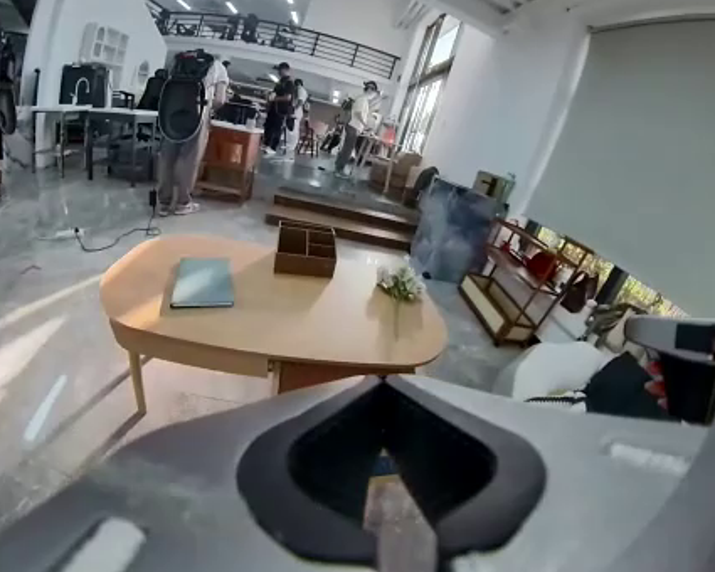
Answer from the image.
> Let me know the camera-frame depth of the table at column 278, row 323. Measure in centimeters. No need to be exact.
60 centimeters
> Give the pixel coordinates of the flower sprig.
column 401, row 285
